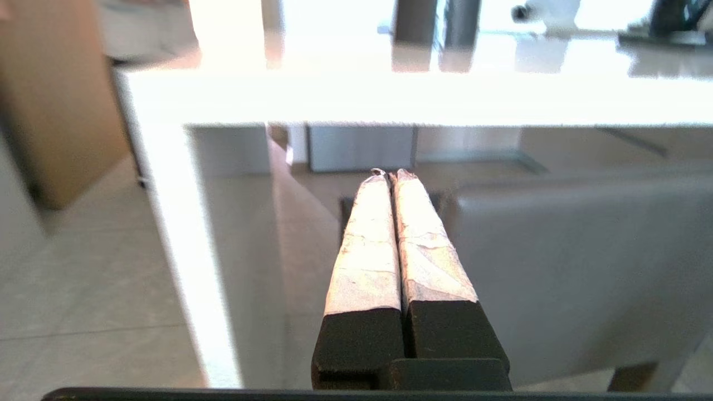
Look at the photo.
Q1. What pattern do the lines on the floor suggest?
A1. Tiled

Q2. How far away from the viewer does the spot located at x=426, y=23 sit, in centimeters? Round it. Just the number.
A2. 54

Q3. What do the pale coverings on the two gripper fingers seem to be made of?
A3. They seem to be made of wrinkled tape.

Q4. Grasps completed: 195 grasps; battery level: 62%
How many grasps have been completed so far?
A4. 195 grasps have been completed.

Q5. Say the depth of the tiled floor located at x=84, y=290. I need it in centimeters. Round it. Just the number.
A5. 128

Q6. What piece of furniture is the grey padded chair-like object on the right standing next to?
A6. A white table

